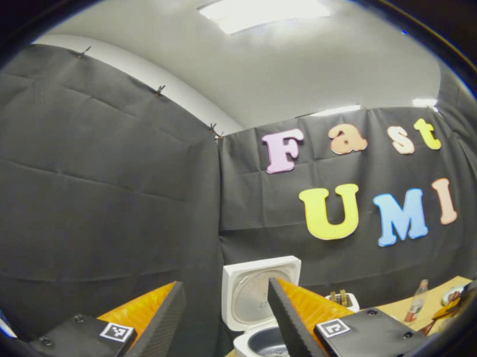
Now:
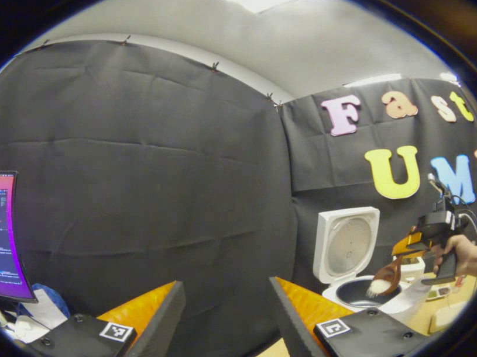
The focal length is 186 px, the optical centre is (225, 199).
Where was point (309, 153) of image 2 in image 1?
[241, 190]
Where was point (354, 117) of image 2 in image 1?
[294, 153]
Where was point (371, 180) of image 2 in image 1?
[304, 221]
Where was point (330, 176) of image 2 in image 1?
[260, 216]
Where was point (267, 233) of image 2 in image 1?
[188, 272]
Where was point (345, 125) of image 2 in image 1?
[282, 162]
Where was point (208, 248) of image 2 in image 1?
[120, 285]
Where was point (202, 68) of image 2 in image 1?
[145, 91]
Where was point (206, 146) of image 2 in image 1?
[126, 179]
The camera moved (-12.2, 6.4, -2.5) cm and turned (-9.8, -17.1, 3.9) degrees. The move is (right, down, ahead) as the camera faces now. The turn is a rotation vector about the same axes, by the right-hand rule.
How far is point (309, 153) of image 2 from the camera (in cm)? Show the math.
Same point in image 1: (241, 190)
Lens distortion: too large to triangulate
Depth by eye ≈ 112.3 cm
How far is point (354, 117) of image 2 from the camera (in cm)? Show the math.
Same point in image 1: (294, 153)
Lens distortion: too large to triangulate
Depth by eye ≈ 88.2 cm
